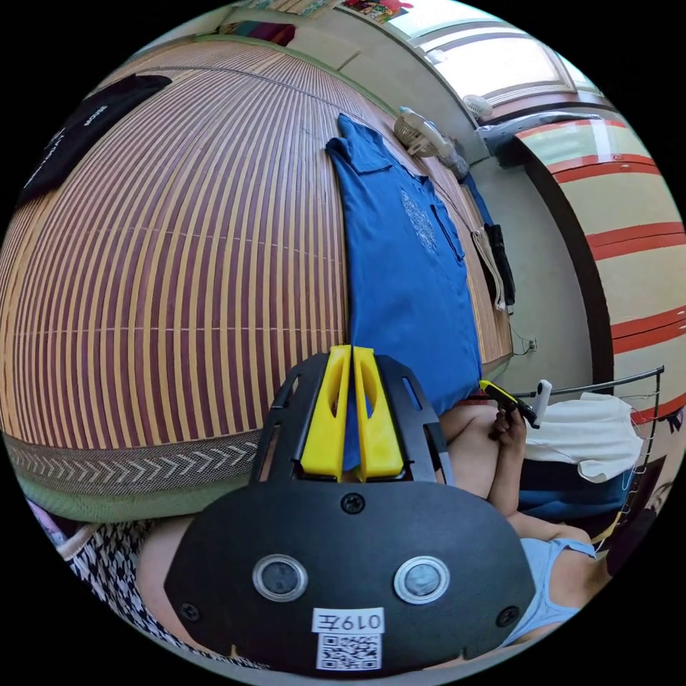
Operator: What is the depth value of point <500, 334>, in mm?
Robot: 1132 mm
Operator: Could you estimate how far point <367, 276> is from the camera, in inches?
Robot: 12.5 in
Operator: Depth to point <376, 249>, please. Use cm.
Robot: 33.1 cm
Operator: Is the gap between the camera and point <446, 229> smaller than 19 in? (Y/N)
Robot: N
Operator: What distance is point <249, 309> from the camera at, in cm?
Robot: 19.6 cm
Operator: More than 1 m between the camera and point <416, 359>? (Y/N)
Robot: N
